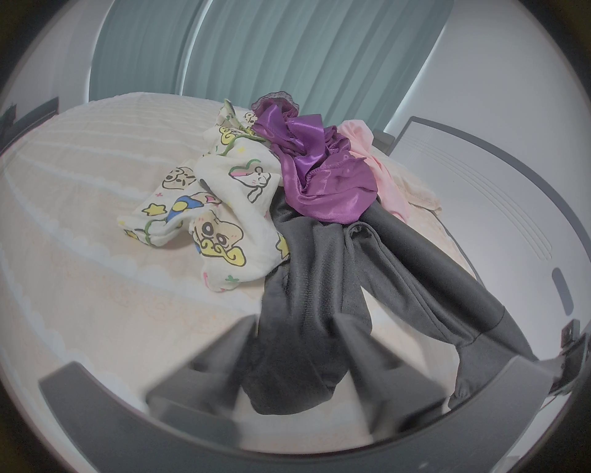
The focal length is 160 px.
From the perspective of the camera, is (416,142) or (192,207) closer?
(192,207)

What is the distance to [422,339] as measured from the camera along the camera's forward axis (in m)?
0.136

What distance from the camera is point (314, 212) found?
14.7 cm

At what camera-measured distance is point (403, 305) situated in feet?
0.433

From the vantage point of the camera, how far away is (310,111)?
3.593 ft

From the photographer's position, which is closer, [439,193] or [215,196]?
[215,196]

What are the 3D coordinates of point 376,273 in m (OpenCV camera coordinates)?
(0.086, 0.040, 0.155)

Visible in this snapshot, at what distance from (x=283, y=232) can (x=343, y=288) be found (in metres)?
0.068

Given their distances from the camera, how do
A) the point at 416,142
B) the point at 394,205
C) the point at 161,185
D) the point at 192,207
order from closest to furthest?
the point at 192,207 < the point at 161,185 < the point at 394,205 < the point at 416,142

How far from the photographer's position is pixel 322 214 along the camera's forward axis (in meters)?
0.150

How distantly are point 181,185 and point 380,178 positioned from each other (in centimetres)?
25.3

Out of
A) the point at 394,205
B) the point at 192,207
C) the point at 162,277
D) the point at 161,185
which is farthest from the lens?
the point at 394,205

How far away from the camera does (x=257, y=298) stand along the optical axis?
0.112 m

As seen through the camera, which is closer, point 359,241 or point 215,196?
point 215,196

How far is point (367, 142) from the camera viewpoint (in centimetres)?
21.3

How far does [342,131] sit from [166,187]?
0.775 feet

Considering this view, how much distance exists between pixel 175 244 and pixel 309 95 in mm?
1439

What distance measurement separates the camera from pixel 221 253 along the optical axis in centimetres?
10.1

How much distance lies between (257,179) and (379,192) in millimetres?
168

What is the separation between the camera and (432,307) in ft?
0.377

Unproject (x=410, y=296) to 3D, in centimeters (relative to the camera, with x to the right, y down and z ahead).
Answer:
(11.1, 5.8, 12.8)

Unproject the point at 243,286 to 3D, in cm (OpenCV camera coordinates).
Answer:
(-3.9, 3.8, 11.4)

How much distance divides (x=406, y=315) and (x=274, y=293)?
13.1 cm
